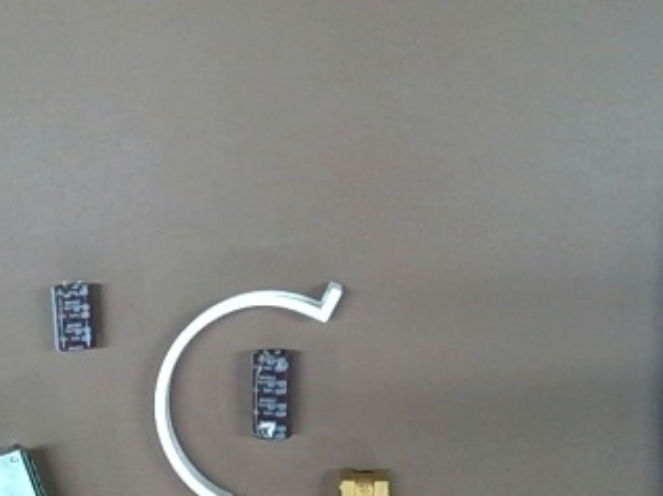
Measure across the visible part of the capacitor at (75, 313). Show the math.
Actual size ≈ 4.9 cm
Edge pixels: (75, 281), (75, 350)
Apparent size = 350 − 281 = 69 px
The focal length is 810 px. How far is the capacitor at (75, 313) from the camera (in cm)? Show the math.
Depth = focal length × actual size ÷ apparent size = 810 × 4.9 ÷ 69 = 57.5 cm
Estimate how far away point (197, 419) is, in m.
0.604
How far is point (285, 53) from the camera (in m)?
0.582
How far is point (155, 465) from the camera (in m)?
0.607
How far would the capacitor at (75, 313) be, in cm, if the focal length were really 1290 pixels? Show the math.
Depth = focal length × actual size ÷ apparent size = 1290 × 4.9 ÷ 69 = 91.6 cm
